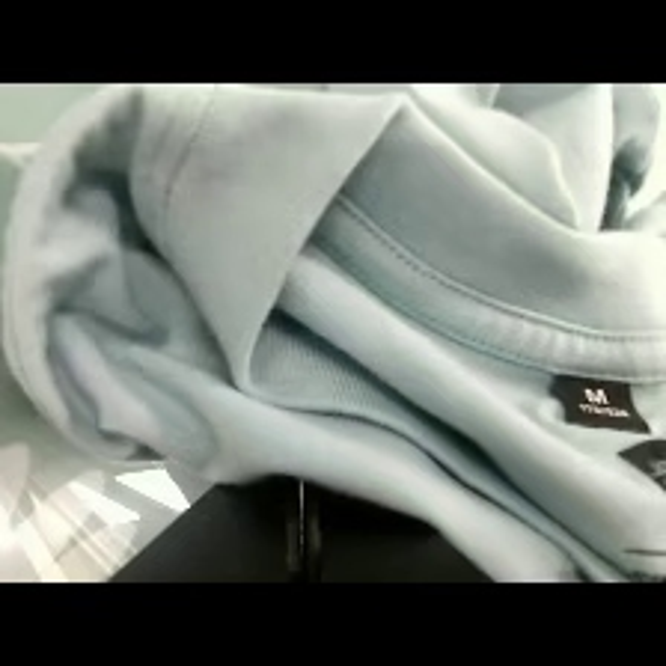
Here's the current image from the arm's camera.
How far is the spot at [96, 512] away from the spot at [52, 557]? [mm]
roughly 14 millimeters
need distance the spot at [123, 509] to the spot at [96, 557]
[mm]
roughly 13 millimeters
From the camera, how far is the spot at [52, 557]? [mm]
roughly 164 millimeters
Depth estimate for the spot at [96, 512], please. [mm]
roughly 170 millimeters
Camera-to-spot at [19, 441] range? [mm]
roughly 150 millimeters
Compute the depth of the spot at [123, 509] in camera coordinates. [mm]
roughly 175 millimeters
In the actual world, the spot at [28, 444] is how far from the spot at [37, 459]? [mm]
roughly 4 millimeters
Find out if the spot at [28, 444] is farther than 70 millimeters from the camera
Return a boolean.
true
